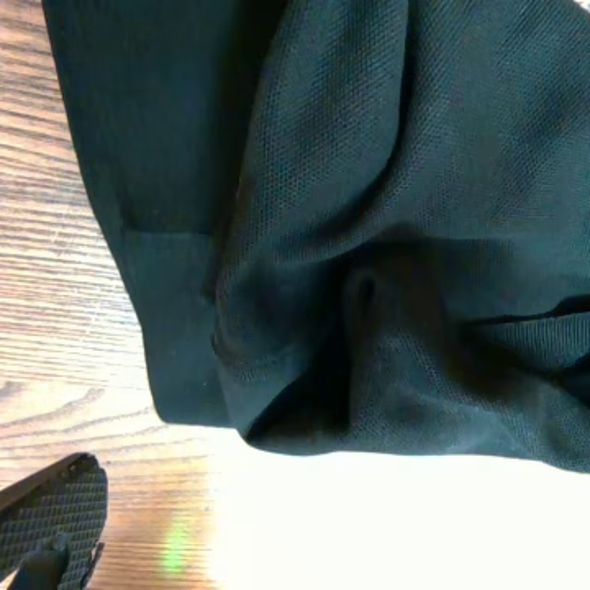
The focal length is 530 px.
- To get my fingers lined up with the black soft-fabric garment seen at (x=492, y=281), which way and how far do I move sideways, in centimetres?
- Roughly 4.3 centimeters to the right.
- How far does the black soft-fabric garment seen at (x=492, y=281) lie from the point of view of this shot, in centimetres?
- About 16.9 centimeters from the camera.
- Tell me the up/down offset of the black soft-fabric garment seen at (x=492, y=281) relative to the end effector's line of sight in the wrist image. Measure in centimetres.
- You need 0.2 centimeters up.
